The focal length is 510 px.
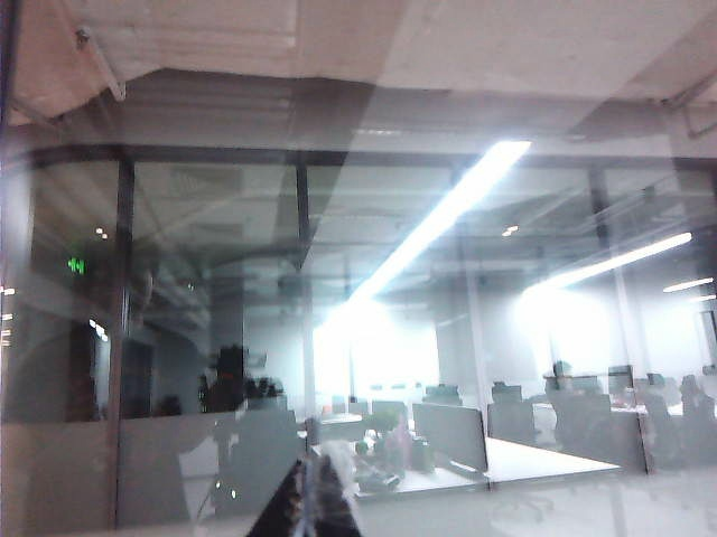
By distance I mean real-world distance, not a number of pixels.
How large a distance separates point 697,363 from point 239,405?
2707mm

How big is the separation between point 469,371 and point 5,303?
8.313ft

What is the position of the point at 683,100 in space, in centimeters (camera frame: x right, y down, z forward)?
(167.1, -87.5, 267.8)

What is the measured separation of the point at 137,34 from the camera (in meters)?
2.181

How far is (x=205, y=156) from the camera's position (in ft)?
9.233

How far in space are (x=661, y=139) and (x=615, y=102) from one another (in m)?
0.402

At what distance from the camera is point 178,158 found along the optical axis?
282.2 cm

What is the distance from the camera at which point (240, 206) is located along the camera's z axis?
3050mm

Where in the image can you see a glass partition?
[203,449]

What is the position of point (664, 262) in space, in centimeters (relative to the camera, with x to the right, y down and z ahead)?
(192.1, -2.9, 328.1)

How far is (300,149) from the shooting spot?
278.1 cm

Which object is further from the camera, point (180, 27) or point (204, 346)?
point (204, 346)

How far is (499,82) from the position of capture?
8.346 ft

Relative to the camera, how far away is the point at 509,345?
3112 millimetres

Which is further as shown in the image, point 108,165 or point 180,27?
point 108,165

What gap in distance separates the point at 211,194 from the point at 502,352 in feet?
6.467

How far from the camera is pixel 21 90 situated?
238.9cm

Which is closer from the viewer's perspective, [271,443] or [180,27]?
[180,27]
